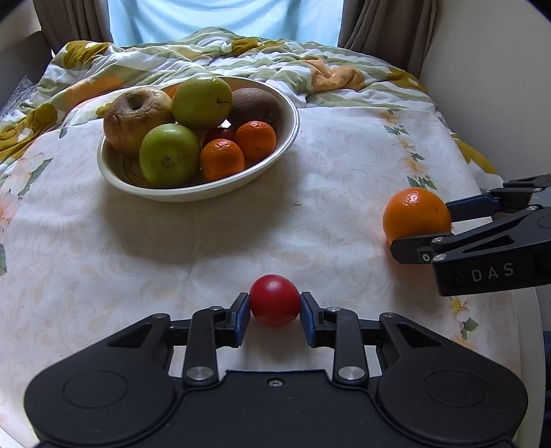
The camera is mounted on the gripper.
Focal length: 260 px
the point at 327,49 observed depth:
86.4 centimetres
range to the tablecloth at 206,248:
18.0 centimetres
which farther the bowl at 247,178 or the rumpled quilt at 258,58:
the rumpled quilt
